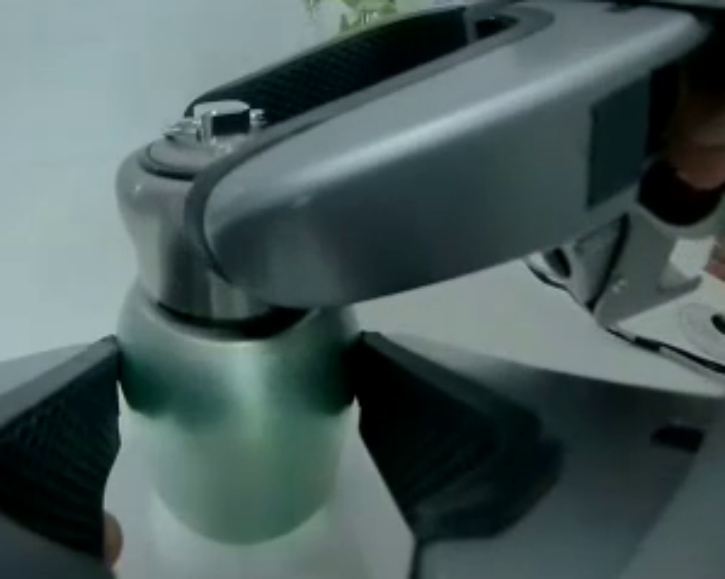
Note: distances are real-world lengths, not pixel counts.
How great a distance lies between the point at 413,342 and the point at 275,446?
5.1cm

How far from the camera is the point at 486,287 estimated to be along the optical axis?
317 millimetres

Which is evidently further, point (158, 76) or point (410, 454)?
point (158, 76)

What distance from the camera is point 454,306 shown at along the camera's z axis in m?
0.29

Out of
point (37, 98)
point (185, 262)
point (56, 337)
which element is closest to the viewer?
point (185, 262)

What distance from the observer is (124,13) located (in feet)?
1.05

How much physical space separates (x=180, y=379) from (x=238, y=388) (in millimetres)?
16

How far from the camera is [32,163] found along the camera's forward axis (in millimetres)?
376

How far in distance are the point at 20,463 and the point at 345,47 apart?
0.467 ft

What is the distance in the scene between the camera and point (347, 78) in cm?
10.5

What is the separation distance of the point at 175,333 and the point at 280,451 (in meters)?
0.05

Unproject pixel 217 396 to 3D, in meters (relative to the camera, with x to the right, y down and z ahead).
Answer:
(-0.036, 0.030, 0.095)

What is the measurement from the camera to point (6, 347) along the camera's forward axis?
0.557ft

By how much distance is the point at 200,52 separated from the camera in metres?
0.40

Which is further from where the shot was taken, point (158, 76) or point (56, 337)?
point (158, 76)

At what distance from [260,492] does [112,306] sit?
0.18 m

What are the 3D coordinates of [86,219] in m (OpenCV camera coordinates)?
(-0.279, -0.057, 0.301)

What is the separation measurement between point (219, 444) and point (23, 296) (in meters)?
0.23

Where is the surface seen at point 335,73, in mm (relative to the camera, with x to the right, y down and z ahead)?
(-5, -66, 103)

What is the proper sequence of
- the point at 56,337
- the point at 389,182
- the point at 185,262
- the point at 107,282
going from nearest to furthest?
1. the point at 389,182
2. the point at 185,262
3. the point at 56,337
4. the point at 107,282

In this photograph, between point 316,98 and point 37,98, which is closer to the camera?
point 316,98

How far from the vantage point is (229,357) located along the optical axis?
8.8cm

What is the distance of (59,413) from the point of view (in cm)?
7.1
